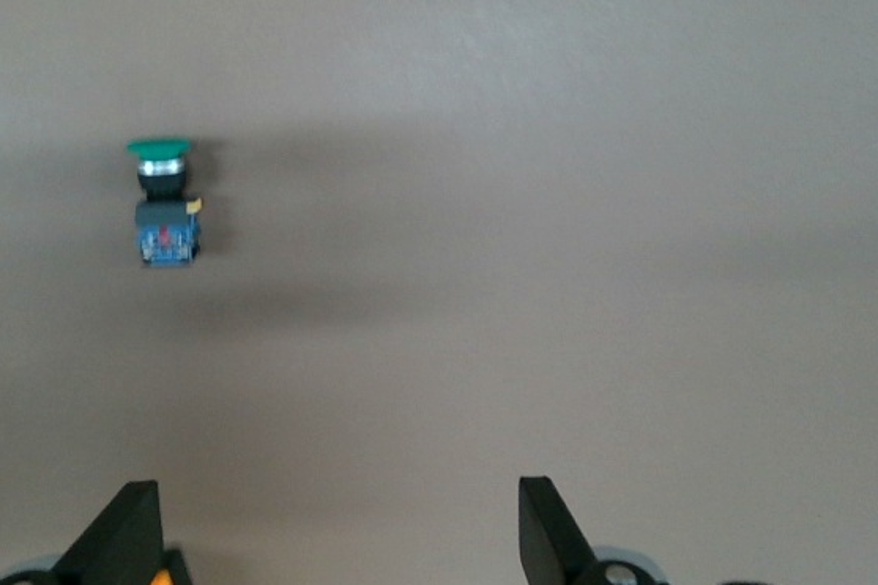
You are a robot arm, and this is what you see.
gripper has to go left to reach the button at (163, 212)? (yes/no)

yes

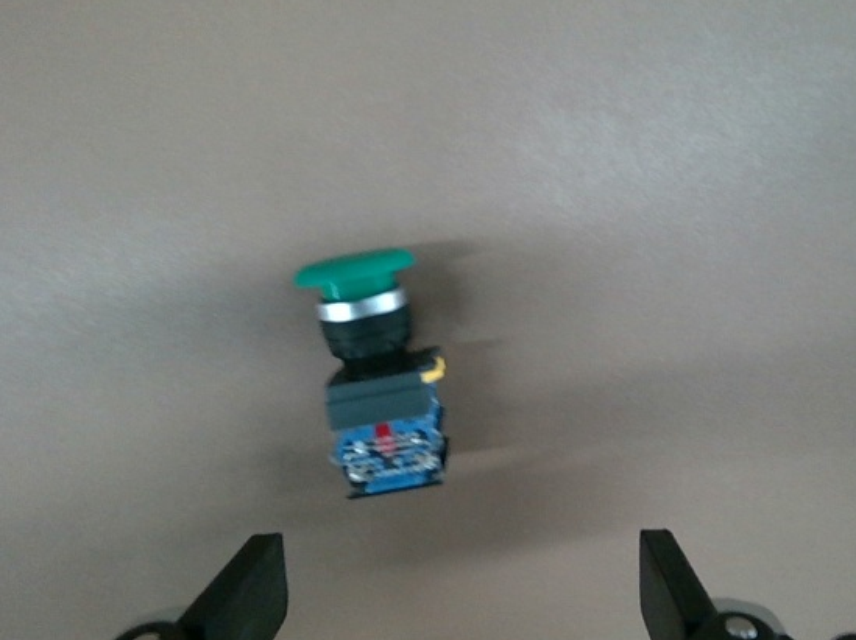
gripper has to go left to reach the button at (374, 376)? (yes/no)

yes

